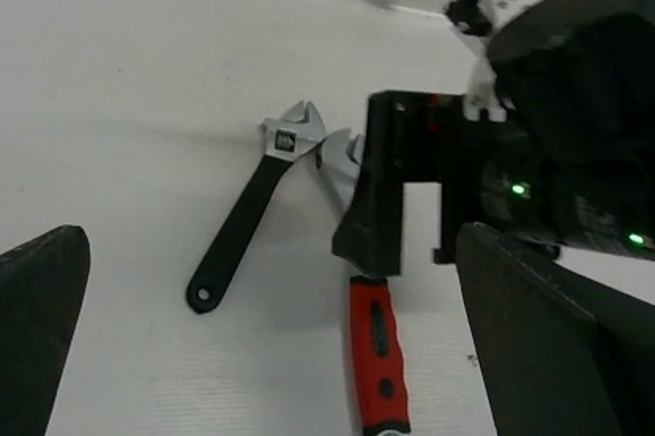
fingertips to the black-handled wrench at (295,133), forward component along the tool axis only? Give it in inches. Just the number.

9.5

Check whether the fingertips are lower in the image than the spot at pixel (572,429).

no

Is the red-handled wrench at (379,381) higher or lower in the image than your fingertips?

lower

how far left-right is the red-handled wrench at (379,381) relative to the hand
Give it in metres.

right by 0.063

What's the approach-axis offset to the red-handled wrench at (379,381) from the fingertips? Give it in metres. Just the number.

0.070

